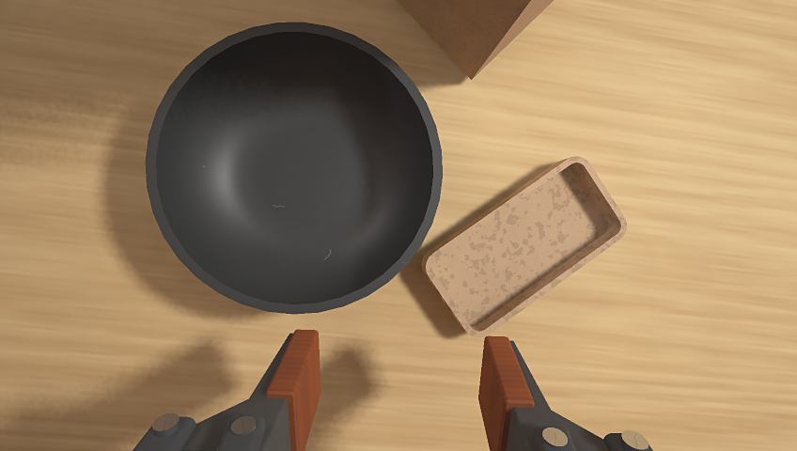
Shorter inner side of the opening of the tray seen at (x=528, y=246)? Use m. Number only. 0.03
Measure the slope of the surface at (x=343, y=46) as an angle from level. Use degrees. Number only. 78
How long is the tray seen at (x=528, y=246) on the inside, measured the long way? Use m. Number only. 0.07
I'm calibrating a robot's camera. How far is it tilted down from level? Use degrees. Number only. 85
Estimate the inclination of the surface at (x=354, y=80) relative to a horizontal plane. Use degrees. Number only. 53
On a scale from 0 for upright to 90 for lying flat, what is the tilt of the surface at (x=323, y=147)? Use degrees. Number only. 90
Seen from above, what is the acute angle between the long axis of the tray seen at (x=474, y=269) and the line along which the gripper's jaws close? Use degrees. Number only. 36
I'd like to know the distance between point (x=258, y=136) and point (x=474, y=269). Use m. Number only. 0.09
